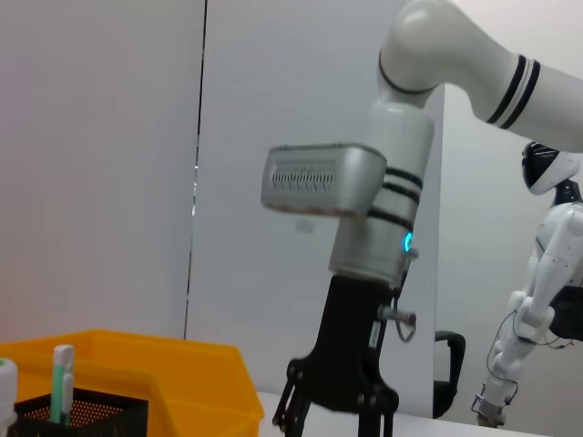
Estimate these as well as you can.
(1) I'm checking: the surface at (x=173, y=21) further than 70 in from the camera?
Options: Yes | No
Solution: No
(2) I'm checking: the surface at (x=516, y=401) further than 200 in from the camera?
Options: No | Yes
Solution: No
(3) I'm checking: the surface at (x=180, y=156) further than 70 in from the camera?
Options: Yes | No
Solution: No
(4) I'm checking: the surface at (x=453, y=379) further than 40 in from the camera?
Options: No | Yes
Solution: Yes
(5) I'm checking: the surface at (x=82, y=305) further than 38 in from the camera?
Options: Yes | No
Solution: No
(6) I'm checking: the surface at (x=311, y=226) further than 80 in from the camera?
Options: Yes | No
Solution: No
